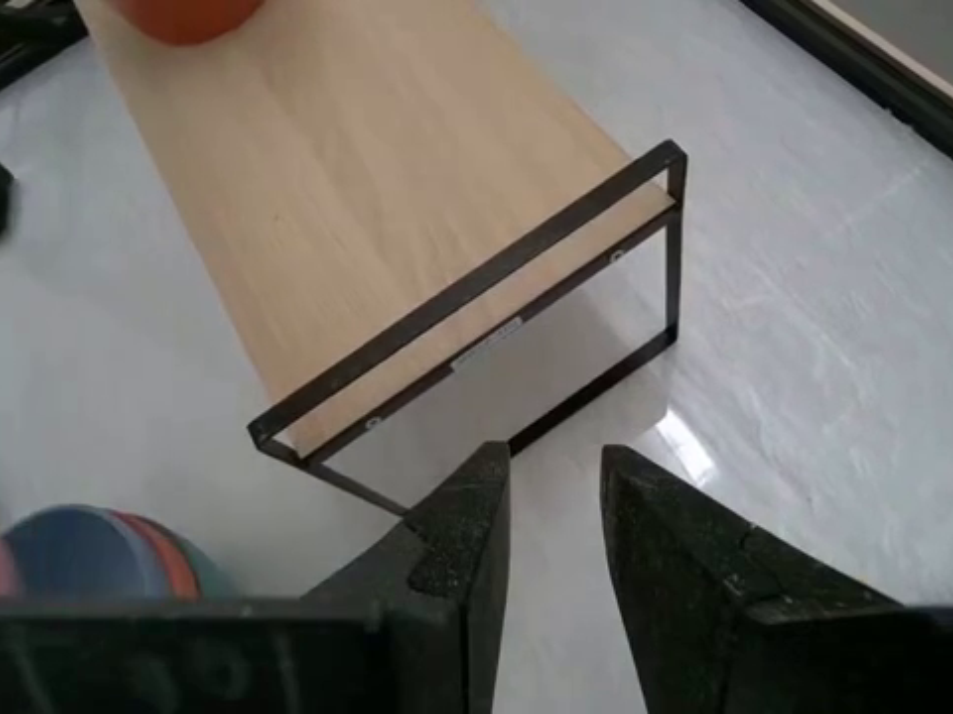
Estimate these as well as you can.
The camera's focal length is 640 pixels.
| vertical aim offset for the blue bowl @ (82, 556), gripper frame | down: 6.4 inches |
| required lateral move for the blue bowl @ (82, 556) | left |
| the blue bowl @ (82, 556) depth along approach from fingertips | 7.1 inches |
